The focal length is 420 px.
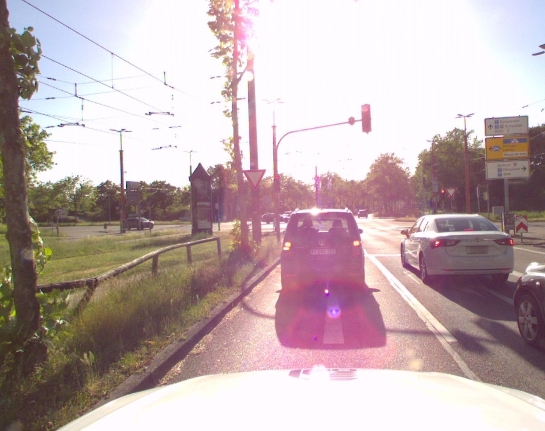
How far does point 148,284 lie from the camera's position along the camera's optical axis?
6569 mm

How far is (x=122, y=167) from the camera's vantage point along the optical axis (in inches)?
2113

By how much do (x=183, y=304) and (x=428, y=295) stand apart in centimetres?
433

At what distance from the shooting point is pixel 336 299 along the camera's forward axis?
751cm

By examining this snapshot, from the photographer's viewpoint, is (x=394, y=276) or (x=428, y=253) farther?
(x=394, y=276)

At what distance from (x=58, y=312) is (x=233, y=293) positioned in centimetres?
372

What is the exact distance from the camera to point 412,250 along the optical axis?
9998 mm

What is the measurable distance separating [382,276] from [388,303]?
277cm

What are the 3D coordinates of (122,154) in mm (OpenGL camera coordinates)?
(-18174, 7397, -53709)

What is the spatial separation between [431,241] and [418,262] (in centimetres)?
123

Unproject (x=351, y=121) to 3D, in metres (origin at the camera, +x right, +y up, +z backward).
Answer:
(3.29, 3.81, -16.80)

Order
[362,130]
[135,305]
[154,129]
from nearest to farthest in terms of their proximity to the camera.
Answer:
1. [135,305]
2. [362,130]
3. [154,129]

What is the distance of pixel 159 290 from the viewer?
7317mm

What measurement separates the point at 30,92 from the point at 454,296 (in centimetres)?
691

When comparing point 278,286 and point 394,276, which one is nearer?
point 278,286

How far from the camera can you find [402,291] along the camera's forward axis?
7653 millimetres

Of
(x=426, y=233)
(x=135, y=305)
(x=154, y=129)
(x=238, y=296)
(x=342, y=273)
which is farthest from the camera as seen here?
(x=154, y=129)

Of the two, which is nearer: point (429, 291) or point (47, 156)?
point (429, 291)

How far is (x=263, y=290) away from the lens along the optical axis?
8421 millimetres

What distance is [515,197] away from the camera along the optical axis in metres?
66.4

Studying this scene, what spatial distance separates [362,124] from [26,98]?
46.3 feet

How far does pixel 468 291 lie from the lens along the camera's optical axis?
7.48 m

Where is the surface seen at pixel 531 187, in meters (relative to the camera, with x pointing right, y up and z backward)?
(40.67, 4.23, -61.12)
